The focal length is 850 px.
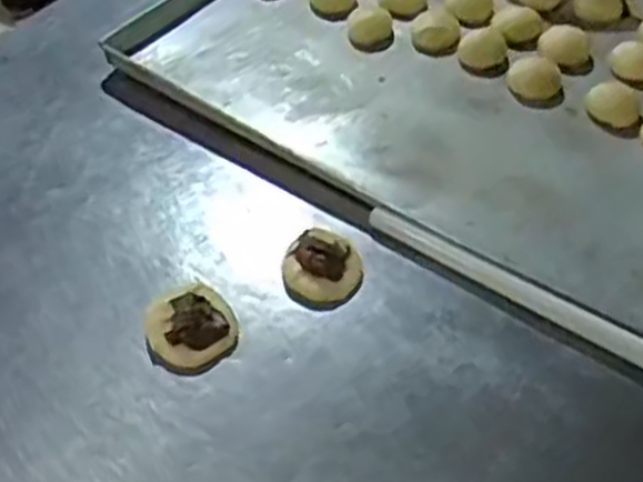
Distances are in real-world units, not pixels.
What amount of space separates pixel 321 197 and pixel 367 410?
0.769 feet

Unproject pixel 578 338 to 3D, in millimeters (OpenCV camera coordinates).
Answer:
(206, 78, 689)

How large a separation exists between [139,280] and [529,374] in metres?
0.339

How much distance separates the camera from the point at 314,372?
0.686 m

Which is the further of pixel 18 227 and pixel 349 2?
pixel 349 2

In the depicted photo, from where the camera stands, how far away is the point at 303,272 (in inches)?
28.69

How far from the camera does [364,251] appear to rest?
2.469 feet

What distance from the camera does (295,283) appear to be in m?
0.729

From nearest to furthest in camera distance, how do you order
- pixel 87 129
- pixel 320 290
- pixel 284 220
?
1. pixel 320 290
2. pixel 284 220
3. pixel 87 129

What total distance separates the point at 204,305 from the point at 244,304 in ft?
0.140

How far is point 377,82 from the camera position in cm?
91.3

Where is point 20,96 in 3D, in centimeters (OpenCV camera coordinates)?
(-32.0, -15.4, 89.9)

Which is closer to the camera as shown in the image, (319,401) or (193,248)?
(319,401)

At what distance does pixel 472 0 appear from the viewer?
3.224 ft

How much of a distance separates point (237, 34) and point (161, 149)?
0.195 meters

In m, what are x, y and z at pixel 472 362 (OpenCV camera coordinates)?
(0.120, 0.096, 0.677)

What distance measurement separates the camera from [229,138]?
86.6 centimetres

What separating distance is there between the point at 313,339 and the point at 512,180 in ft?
0.853

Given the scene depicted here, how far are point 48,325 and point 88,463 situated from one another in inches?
5.52

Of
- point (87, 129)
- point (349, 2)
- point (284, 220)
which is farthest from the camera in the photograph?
point (349, 2)

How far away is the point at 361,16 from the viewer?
98.5 cm

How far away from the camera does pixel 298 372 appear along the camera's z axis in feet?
2.259

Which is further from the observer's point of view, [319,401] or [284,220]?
[284,220]
